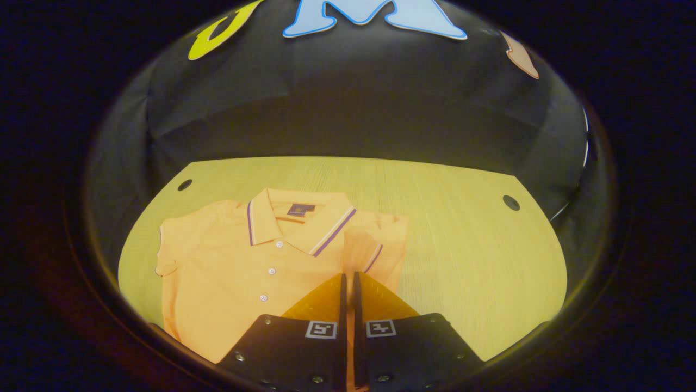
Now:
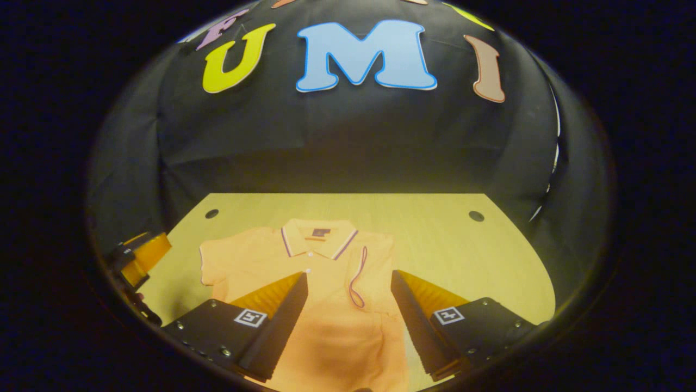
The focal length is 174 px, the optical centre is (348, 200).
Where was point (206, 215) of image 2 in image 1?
[179, 187]
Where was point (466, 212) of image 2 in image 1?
[500, 195]
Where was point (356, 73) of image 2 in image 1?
[361, 15]
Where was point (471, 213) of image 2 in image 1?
[505, 198]
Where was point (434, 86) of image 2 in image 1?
[462, 37]
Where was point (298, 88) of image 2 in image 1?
[285, 34]
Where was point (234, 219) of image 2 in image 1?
[205, 190]
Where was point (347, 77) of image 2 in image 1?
[348, 18]
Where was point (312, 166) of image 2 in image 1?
[300, 122]
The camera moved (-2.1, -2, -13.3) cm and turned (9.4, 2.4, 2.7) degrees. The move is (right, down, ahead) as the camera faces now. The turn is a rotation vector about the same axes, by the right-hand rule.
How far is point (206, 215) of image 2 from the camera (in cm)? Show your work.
Same point in image 1: (179, 187)
Lens distortion: too large to triangulate
Depth by eye: about 42.9 cm
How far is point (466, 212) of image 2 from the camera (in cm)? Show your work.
Same point in image 1: (500, 195)
Lens distortion: too large to triangulate
Depth by eye: about 44.1 cm
